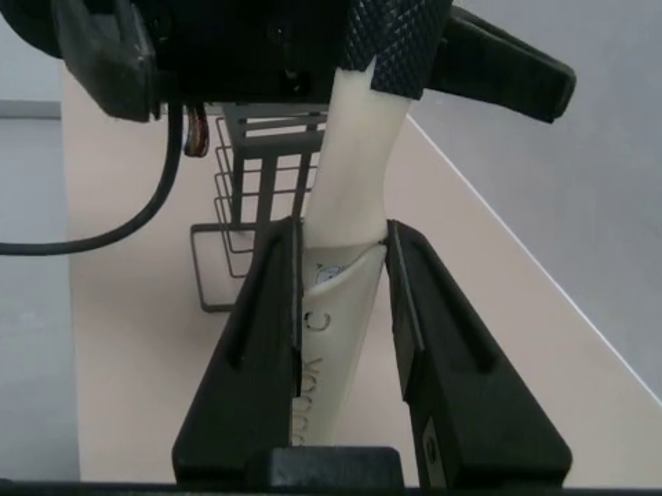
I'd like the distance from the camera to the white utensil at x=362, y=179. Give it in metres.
0.103m.
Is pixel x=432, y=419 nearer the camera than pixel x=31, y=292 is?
Yes.
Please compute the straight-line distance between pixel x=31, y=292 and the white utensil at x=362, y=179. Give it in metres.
1.531m.
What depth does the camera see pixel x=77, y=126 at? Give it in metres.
0.621m.
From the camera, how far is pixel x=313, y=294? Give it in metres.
0.112m.
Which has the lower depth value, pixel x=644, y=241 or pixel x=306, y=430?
Pixel x=306, y=430.
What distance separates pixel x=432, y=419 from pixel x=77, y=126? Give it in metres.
0.691m.
